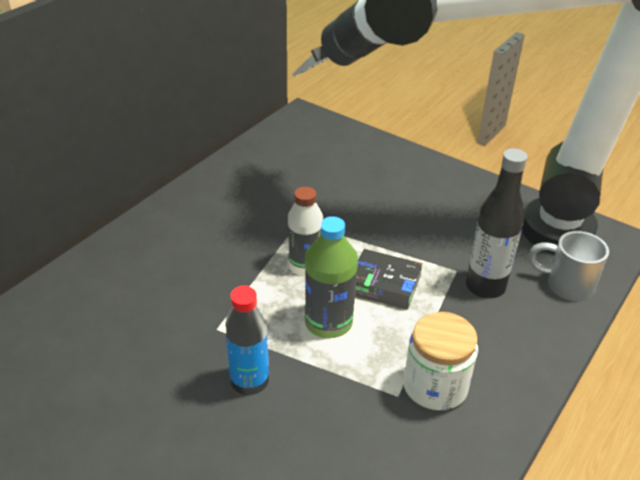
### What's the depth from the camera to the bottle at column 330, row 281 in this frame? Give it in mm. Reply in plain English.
The distance from the camera to the bottle at column 330, row 281 is 951 millimetres.

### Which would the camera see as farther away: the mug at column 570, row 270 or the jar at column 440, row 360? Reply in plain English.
In terms of distance to the camera, between the mug at column 570, row 270 and the jar at column 440, row 360 the larger belongs to the mug.

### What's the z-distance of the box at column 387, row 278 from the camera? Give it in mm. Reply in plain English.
From the viewpoint of this photo, the box at column 387, row 278 is 1073 millimetres away.

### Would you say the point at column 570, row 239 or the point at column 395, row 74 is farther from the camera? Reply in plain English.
Between the point at column 395, row 74 and the point at column 570, row 239, the one that lies farther from the camera is the point at column 395, row 74.

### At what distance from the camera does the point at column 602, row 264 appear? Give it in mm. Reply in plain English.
The point at column 602, row 264 has a depth from the camera of 1049 millimetres.

